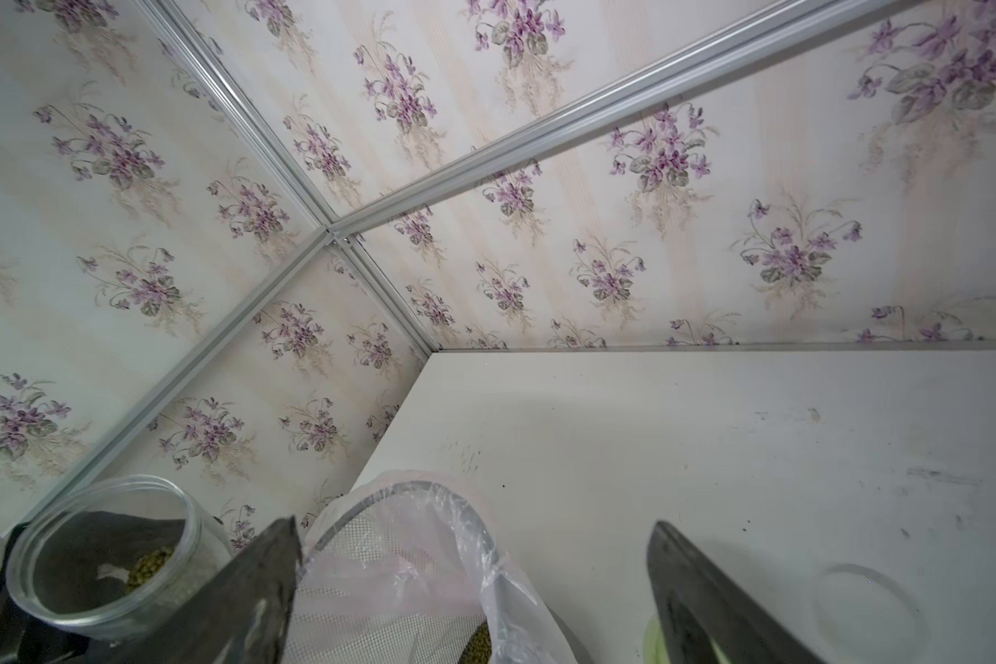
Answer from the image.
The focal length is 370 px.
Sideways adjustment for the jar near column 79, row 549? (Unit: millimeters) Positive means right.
-201
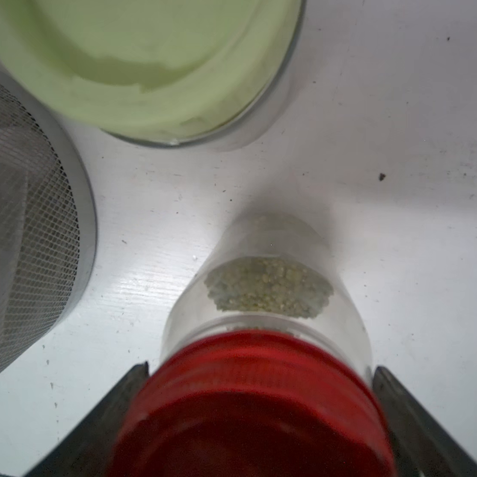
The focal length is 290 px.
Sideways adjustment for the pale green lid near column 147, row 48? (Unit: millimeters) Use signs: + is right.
-28
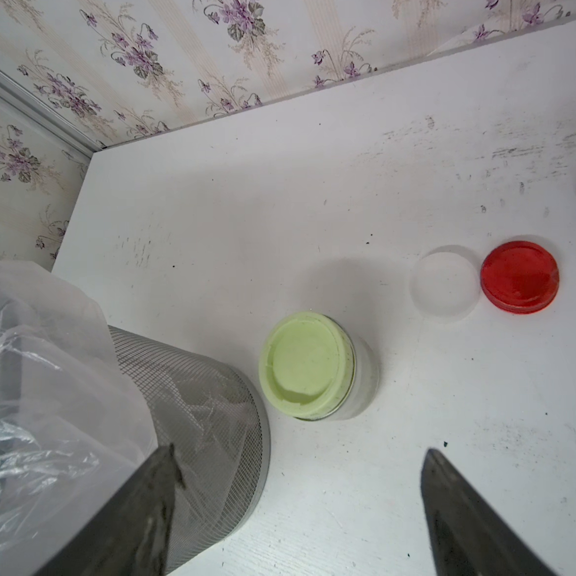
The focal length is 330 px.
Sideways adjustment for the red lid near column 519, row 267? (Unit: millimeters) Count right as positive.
207
